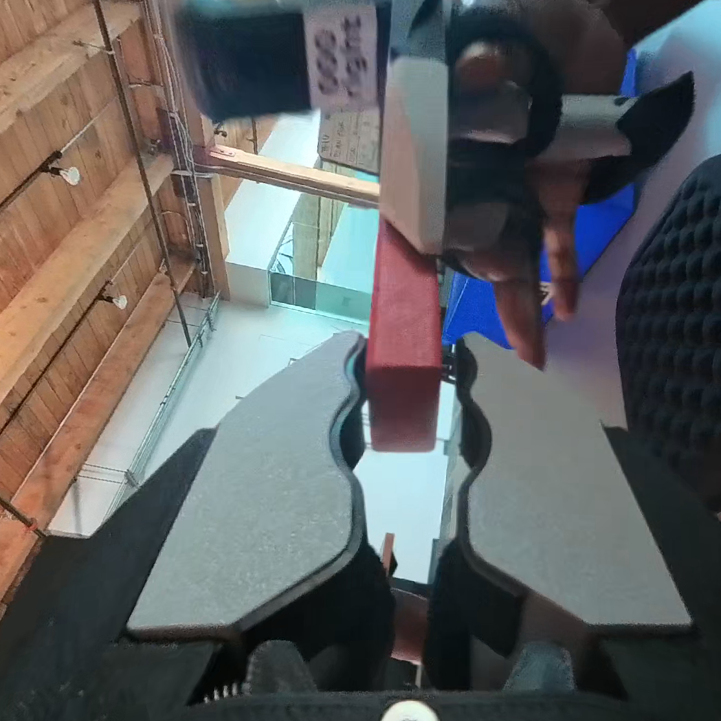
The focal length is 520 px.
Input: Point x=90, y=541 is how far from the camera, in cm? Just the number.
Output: 7.7
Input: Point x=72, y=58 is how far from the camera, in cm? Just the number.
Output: 356.5
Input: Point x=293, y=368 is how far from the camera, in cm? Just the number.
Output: 11.2
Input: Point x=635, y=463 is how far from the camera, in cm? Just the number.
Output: 8.1
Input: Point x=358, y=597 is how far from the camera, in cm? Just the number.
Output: 7.3
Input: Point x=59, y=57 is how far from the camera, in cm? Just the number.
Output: 354.9
